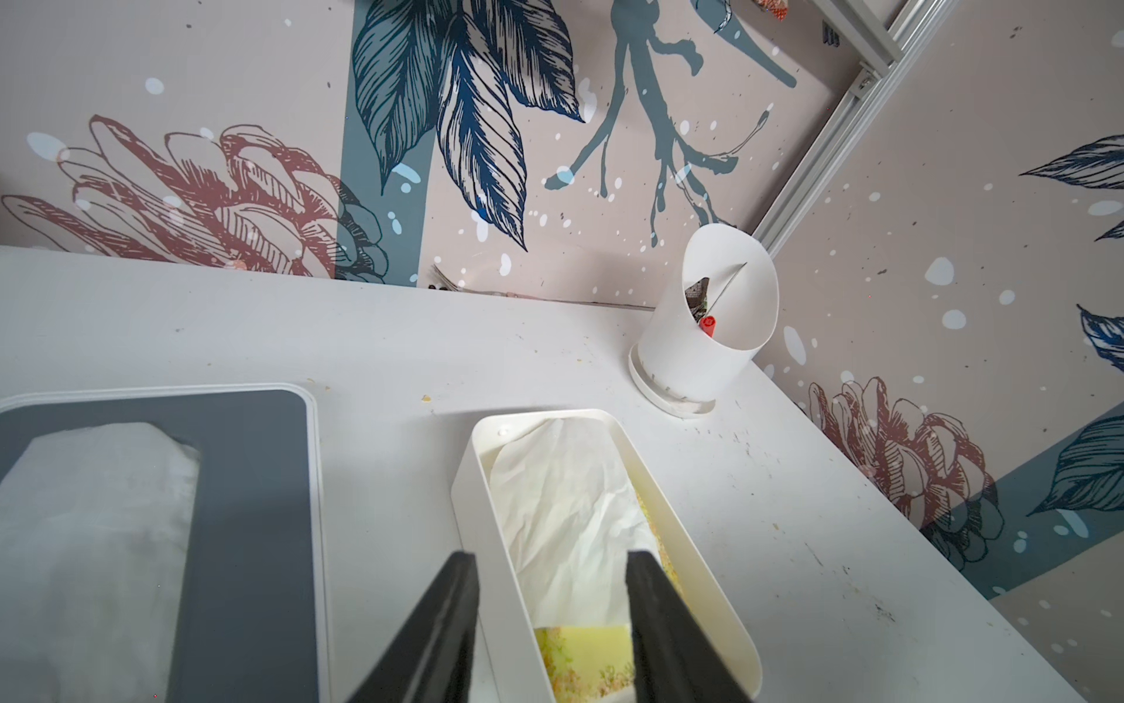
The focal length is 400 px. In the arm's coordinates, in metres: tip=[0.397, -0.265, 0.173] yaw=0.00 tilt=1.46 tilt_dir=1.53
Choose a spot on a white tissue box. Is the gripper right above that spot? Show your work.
White tissue box: pixel (509, 635)
Spot straight below the gripper: below the image
Gap right in the image ≈ 0.027 m
Gap up in the image ≈ 0.038 m
Image right, in the arm's axes = (cos(yaw), sin(yaw)) = (cos(0.00), sin(0.00)) = (1.000, 0.000)
Image up, in the arm's axes = (-sin(yaw), cos(yaw)) = (0.000, 1.000)
Move = gap right * image right + gap up * image up = 0.027 * (1.000, 0.000) + 0.038 * (0.000, 1.000) = (0.027, 0.038) m
Goal = tip + move = (0.397, -0.265) + (0.027, 0.038) = (0.424, -0.227) m
Distance to move = sqrt(0.027^2 + 0.038^2) = 0.047 m
Lined up (within 0.02 m)? 0.047 >= 0.02, so no
